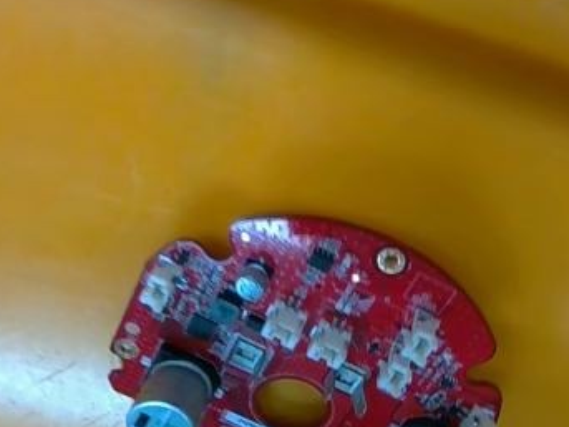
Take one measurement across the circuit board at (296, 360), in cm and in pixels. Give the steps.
Physical span ≈ 8.7 cm
Endpoints: (118, 358), (478, 364)
Apparent span = sqrt((478 - 118)^2 + (364 - 358)^2) = 360 px
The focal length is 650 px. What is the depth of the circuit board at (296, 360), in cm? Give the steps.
Distance from the camera = focal length * physical span / apparent span = 650 * 8.7 / 360 = 15.7 cm
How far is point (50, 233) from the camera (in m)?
0.15
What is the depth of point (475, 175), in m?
0.15
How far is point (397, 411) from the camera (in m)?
0.16
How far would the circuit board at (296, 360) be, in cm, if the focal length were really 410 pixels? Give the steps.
Distance from the camera = focal length * physical span / apparent span = 410 * 8.7 / 360 = 9.9 cm
